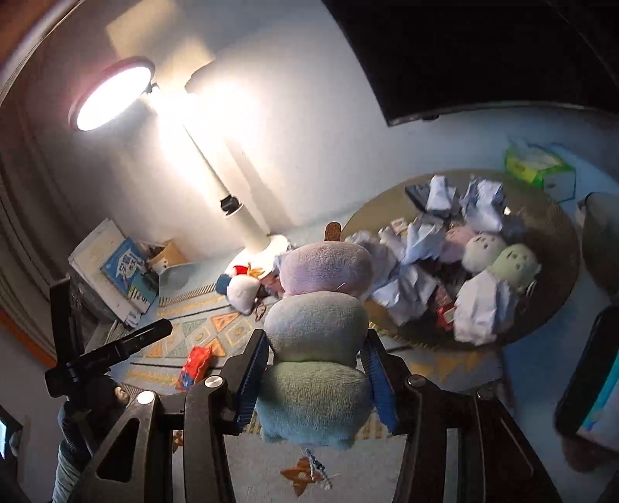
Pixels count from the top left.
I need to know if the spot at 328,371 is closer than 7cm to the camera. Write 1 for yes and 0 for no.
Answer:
0
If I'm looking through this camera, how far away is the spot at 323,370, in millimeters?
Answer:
Roughly 93mm from the viewpoint.
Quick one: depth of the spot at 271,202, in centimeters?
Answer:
The spot at 271,202 sits about 47.5cm away.
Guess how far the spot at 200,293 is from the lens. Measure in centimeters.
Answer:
About 50.7cm.
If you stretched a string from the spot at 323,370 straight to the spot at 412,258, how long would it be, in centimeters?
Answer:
Looks like 14.6cm.
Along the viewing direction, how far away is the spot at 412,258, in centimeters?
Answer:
I'd estimate 20.0cm.
